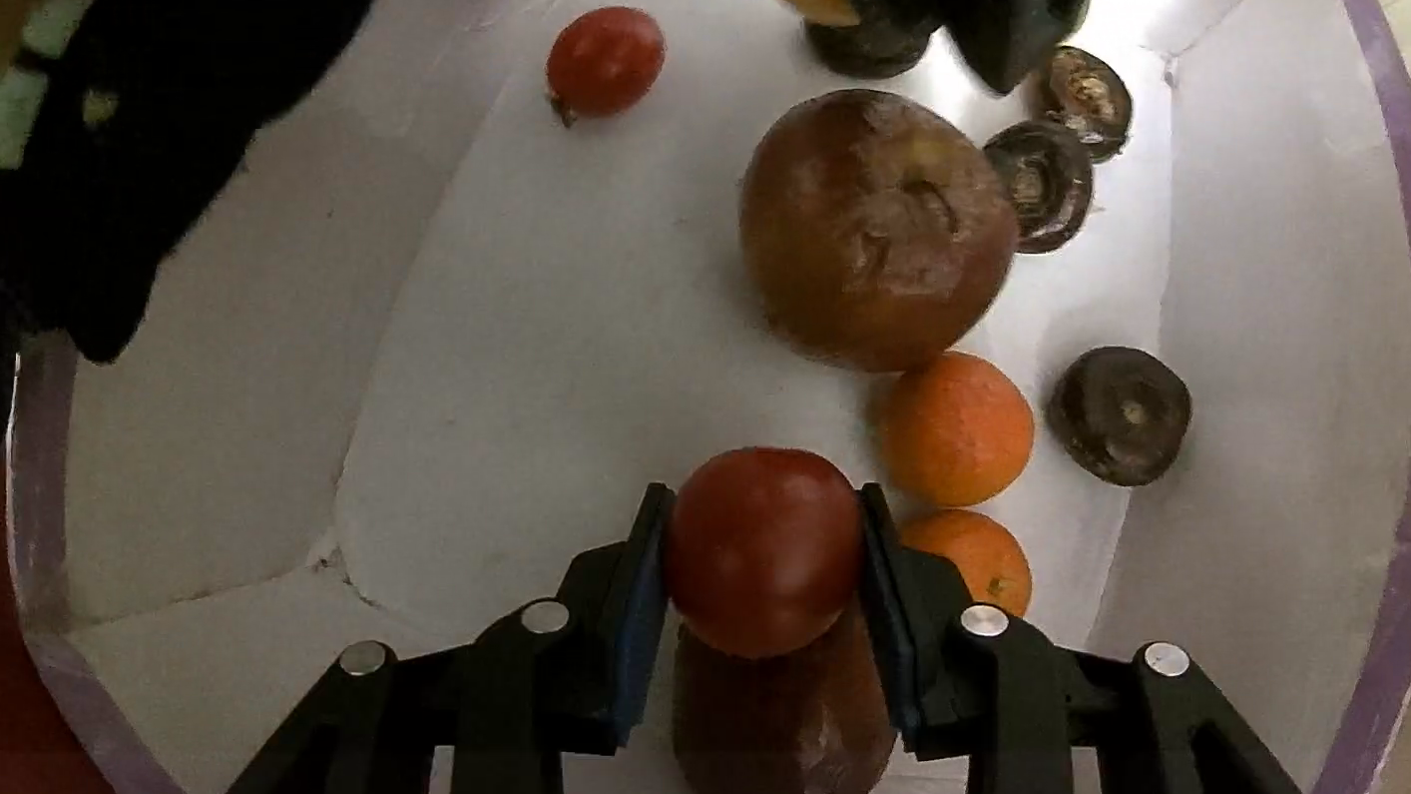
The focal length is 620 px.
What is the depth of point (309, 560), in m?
0.151
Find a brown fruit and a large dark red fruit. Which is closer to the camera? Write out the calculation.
Brown fruit: at (877, 223), depth ~ 12.0 cm
Large dark red fruit: at (766, 538), depth ~ 9.3 cm
Compare the depths: 9.3 < 12.0
Answer: large dark red fruit
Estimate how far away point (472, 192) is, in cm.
17.2
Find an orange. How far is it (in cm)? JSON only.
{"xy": [955, 421], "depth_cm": 14.5}
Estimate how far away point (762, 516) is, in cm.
9.5
